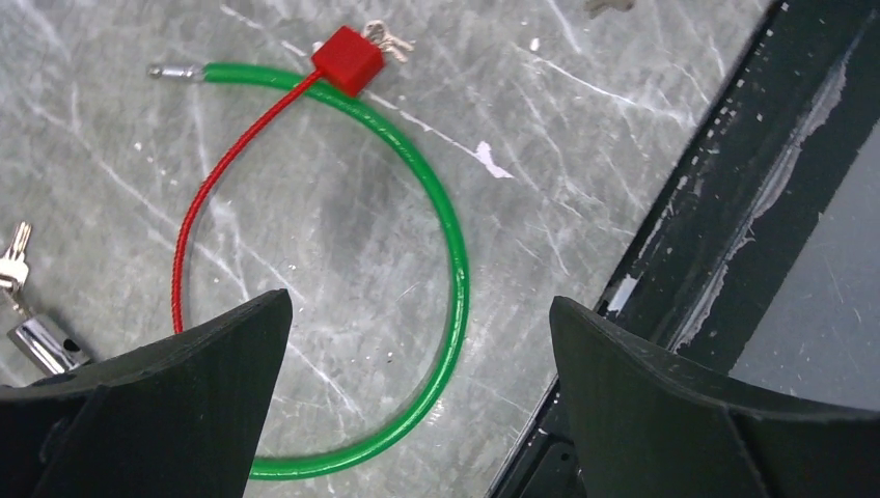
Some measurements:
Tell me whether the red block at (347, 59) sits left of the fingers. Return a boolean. true
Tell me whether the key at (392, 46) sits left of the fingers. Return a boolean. true
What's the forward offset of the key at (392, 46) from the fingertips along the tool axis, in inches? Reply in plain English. The along-axis distance from the fingertips to the key at (392, 46) works out to 8.1 inches.
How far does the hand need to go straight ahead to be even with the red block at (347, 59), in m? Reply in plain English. To be level with the red block at (347, 59), the gripper must still advance 0.172 meters.
